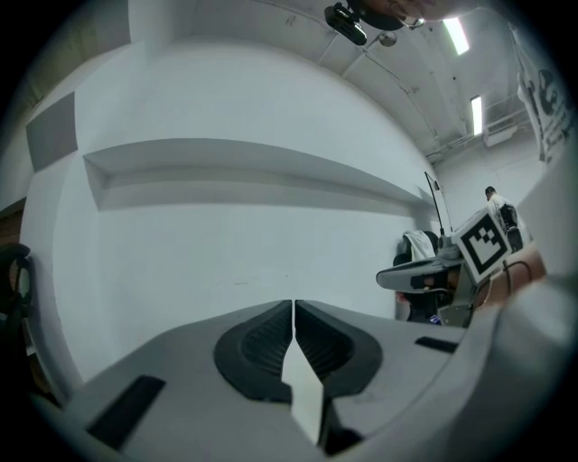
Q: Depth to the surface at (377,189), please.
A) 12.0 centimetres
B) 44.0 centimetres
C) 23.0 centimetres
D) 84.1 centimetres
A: D
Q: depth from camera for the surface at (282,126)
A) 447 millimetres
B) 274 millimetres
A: A
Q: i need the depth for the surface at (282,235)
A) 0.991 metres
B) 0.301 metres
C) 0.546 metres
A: C
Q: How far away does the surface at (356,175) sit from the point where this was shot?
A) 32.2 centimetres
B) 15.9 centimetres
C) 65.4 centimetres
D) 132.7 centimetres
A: C
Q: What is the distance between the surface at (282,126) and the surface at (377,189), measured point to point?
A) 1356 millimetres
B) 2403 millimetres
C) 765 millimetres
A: C
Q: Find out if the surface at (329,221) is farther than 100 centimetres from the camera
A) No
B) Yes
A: A
